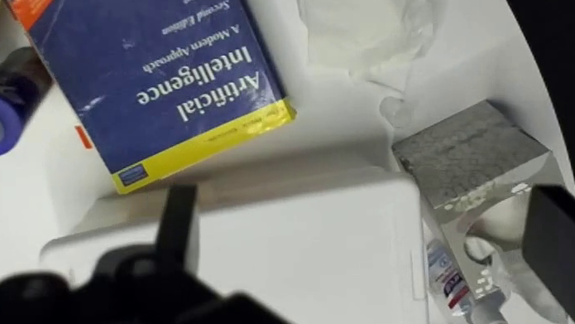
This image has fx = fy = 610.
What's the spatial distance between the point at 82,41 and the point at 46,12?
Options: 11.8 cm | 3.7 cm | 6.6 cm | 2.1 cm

3.7 cm

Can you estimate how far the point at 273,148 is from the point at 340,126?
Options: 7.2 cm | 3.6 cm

7.2 cm

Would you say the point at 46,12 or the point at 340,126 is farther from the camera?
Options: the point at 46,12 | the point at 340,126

the point at 340,126

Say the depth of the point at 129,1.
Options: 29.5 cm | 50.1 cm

50.1 cm

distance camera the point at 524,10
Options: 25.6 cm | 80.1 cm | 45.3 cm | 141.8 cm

141.8 cm

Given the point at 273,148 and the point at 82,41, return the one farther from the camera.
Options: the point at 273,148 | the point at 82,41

the point at 273,148

